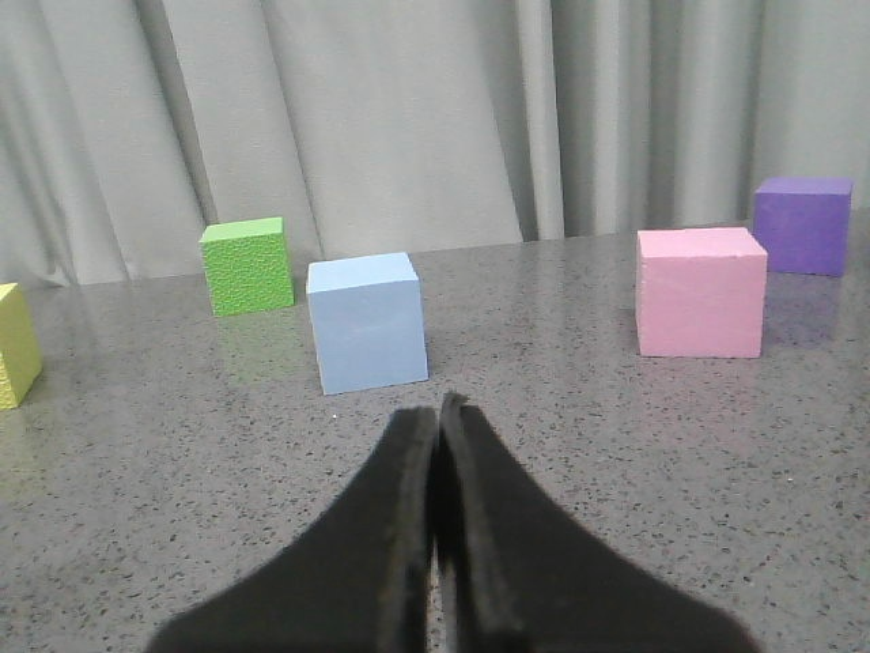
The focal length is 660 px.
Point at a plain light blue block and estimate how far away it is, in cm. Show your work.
Location: (364, 323)
Edge pixels: (359, 258), (376, 387)
Span in the image = sqrt((376 - 359)^2 + (387 - 258)^2) = 130 px
Physical span: about 7.8 cm
Distance from the camera = focal length * physical span / span in the image = 660 * 7.8 / 130 = 39.6 cm
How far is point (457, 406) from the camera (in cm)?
11.8
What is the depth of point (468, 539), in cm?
7.8
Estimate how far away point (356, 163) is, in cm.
62.6
